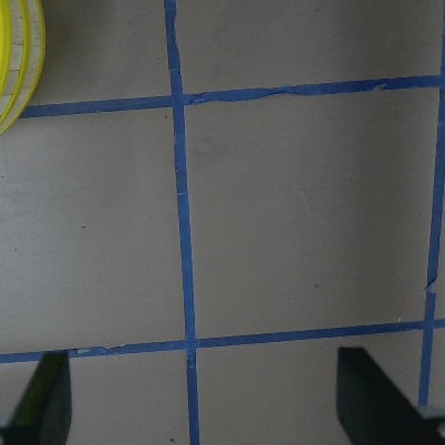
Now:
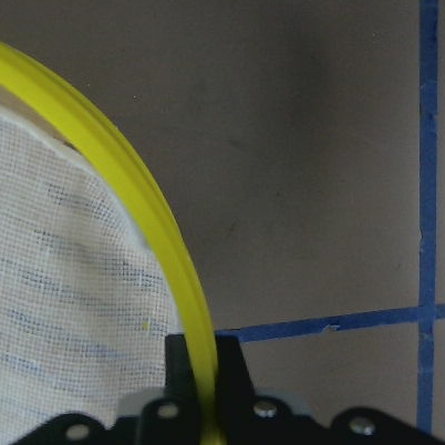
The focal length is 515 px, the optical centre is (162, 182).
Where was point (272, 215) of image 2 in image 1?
[346, 2]
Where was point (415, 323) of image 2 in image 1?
[437, 88]
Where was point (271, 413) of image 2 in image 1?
on the gripper
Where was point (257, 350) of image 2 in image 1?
[329, 101]
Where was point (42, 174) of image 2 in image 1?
out of view
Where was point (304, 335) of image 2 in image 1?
[362, 92]
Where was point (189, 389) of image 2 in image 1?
on the gripper
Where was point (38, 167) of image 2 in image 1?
out of view
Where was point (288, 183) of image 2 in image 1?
out of view
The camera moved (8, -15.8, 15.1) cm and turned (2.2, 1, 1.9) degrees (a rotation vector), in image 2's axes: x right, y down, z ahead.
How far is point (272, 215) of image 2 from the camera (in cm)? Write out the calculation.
Same point in image 1: (346, 2)
Lens distortion: small
Corrected for the turn = (346, 2) rotated by (-2.2, -1, -1.9) degrees = (328, 19)
Disparity in y = 19 - 215 = -196 px
Pixels from centre = 19 - 182 = -163 px
Depth = (focal length × move down - pixels from centre × move ahead) / disparity = (515 × (-15.8) - (-163) × 15.1) / (-196) = (-8137 - (-2461.3)) / (-196) = -5675.7 / (-196) = 29.0 cm
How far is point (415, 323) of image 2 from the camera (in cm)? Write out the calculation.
Same point in image 1: (437, 88)
Lens distortion: small
Corrected for the turn = (437, 88) rotated by (-2.2, -1, -1.9) degrees = (421, 100)
Disparity in y = 100 - 323 = -223 px
Pixels from centre = 100 - 182 = -82 px
Depth = (focal length × move down - pixels from centre × move ahead) / disparity = (515 × (-15.8) - (-82) × 15.1) / (-223) = (-8137 - (-1238.2)) / (-223) = -6898.8 / (-223) = 30.9 cm
